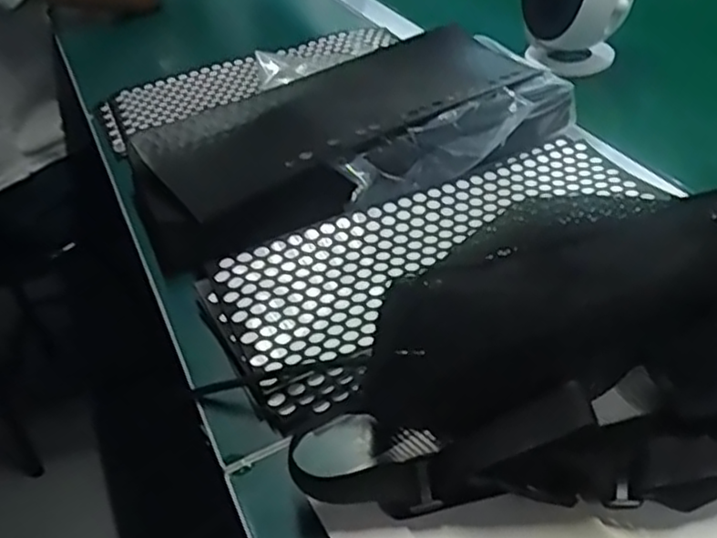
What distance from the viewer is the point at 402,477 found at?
1.149 feet

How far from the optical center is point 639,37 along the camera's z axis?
70.8 centimetres

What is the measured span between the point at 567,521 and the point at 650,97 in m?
0.54

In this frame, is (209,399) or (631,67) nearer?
(209,399)

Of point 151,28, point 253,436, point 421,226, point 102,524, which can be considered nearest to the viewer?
point 253,436

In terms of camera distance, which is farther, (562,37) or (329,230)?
(562,37)

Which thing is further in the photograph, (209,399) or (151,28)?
(151,28)

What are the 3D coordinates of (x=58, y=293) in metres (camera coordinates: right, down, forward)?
(-0.496, 0.043, 1.238)

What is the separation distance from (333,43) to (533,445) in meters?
0.63

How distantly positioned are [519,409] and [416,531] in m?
0.08

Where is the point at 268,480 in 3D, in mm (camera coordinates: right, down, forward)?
(-47, 114, 379)

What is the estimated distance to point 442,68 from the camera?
65.5cm

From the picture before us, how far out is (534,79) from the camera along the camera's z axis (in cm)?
59.0

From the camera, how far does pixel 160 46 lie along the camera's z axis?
41.06 inches

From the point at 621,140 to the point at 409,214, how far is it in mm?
343

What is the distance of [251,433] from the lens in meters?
0.41

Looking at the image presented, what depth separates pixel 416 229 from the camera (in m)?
0.52

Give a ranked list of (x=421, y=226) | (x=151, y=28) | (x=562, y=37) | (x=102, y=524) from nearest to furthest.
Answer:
(x=421, y=226), (x=562, y=37), (x=151, y=28), (x=102, y=524)

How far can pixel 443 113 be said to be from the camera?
0.56 meters

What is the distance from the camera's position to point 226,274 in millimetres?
493

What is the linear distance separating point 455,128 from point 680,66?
0.31 metres

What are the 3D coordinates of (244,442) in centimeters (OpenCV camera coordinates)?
(-6.3, 9.9, 40.2)

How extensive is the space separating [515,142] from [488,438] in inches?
12.45
